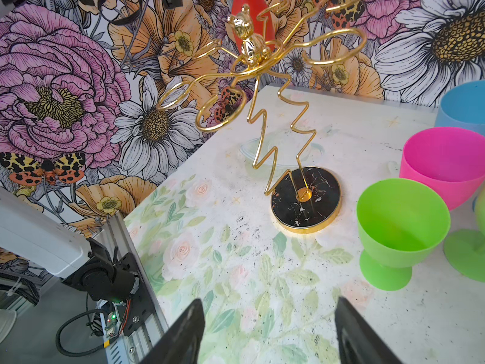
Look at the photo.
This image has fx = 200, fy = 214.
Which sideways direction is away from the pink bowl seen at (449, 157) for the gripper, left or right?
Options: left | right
left
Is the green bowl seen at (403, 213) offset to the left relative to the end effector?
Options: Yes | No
No
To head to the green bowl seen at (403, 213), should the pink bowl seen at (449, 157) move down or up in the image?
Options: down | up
down
